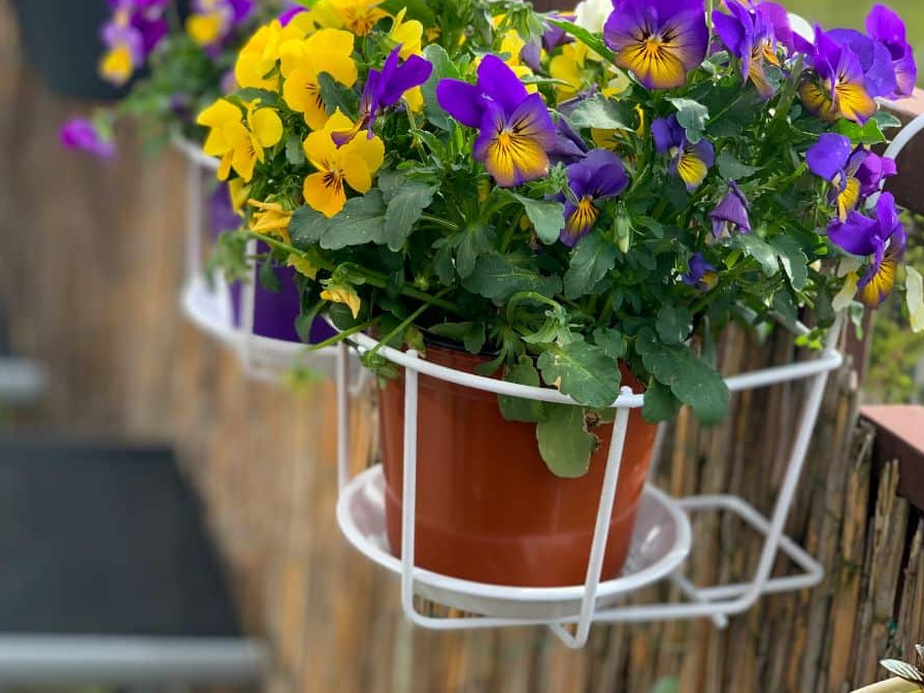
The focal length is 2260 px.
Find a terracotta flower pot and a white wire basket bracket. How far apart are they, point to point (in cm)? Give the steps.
Terracotta flower pot: pixel (500, 488), depth ≈ 107.4 cm
White wire basket bracket: pixel (644, 545), depth ≈ 118.3 cm
Offset across the image ≈ 8.8 cm
Depth offset = 118.3 − 107.4 = 10.9 cm
Straight-line distance = √(offset across the image² + depth offset²) = √(8.8² + 10.9²) = 14.0 cm
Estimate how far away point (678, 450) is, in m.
1.34
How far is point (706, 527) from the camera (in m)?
1.29
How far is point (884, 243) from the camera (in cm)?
99.2
